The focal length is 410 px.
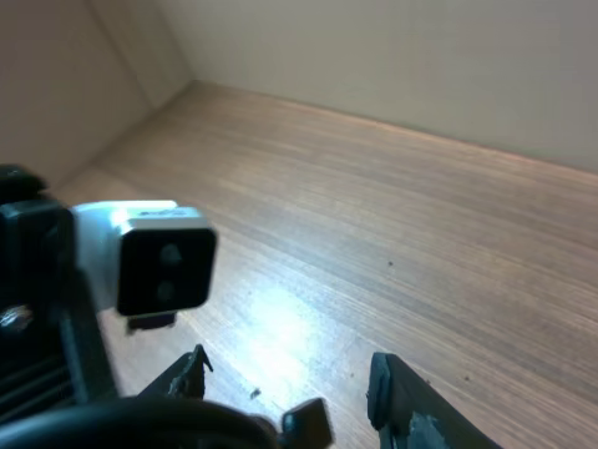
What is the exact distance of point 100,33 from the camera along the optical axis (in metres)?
0.69

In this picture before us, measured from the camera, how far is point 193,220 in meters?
0.17

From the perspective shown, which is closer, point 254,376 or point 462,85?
point 254,376

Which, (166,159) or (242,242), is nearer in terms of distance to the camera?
(242,242)

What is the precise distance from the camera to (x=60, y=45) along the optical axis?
2.143ft

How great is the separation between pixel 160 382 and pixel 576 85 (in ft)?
1.46

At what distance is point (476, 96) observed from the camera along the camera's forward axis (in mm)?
455

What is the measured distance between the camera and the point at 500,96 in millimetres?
437

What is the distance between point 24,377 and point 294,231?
0.40 meters

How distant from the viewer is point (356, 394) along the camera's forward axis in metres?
0.35

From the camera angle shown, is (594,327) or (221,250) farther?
(221,250)

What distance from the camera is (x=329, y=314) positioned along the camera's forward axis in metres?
0.40

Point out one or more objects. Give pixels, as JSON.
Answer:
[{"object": "cord", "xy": [111, 428]}]

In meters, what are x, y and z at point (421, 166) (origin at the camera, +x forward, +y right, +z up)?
(0.501, 0.151, 0.072)

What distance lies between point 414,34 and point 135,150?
519 mm

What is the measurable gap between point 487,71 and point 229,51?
0.45 metres

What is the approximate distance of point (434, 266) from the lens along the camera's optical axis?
0.41 metres

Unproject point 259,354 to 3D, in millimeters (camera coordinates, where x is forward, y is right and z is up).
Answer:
(398, -39, -128)
